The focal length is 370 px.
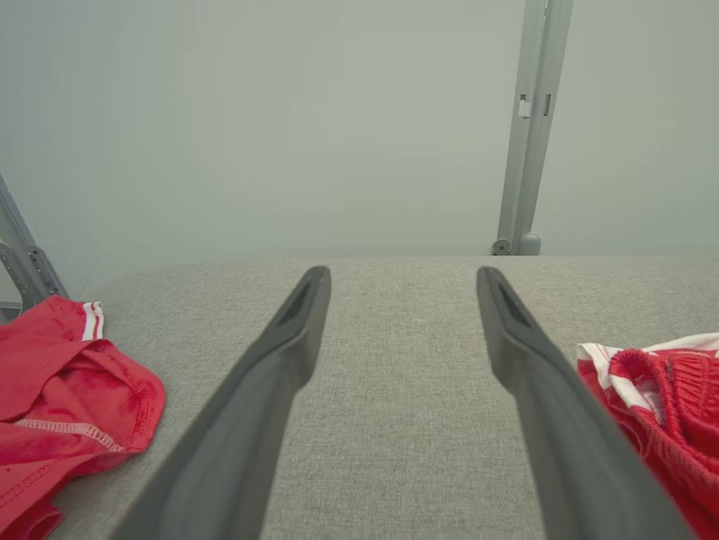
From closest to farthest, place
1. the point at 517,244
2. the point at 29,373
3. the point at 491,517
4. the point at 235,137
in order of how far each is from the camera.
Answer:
the point at 491,517, the point at 29,373, the point at 235,137, the point at 517,244

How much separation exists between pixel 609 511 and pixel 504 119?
0.65m

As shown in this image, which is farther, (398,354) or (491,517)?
(398,354)

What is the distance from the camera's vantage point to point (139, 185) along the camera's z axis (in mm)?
719

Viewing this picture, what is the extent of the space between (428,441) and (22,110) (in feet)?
2.83

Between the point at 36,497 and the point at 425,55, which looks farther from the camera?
the point at 425,55

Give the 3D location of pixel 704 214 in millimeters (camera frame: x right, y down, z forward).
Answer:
(670, -108, 634)

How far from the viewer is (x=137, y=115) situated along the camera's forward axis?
64.7 centimetres

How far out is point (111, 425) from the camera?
0.778 ft

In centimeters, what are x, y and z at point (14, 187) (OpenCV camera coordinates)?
(-67.3, -16.2, 74.5)

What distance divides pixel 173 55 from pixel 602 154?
74.2 centimetres

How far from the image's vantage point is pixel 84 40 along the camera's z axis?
591 mm

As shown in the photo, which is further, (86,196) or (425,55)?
(86,196)

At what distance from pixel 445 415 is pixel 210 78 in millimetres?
625

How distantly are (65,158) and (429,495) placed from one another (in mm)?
839

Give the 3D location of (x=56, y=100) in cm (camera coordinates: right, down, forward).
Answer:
(-52.0, -29.2, 64.6)

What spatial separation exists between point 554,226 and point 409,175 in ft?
1.02

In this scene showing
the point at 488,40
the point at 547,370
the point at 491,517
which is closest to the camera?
the point at 547,370

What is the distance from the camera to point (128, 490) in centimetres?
21.3

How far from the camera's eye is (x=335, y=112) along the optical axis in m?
0.61

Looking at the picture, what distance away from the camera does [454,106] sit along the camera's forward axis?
0.58 meters

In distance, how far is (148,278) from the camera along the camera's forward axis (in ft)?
1.42

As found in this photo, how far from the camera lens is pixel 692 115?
0.55m
